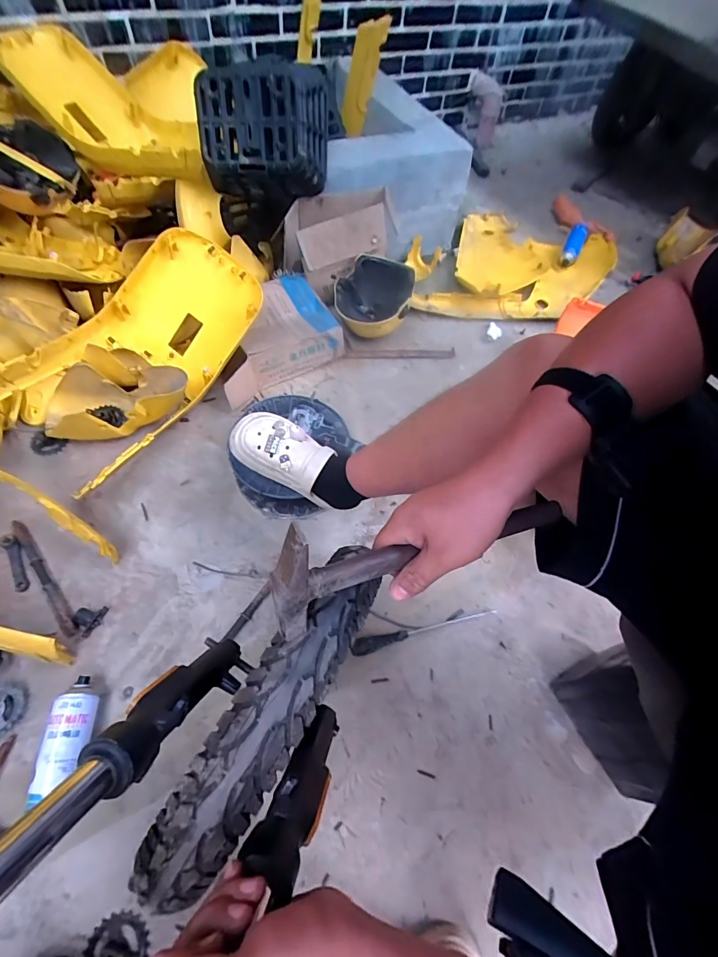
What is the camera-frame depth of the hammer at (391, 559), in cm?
34.1
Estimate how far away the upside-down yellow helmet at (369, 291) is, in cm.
125.7
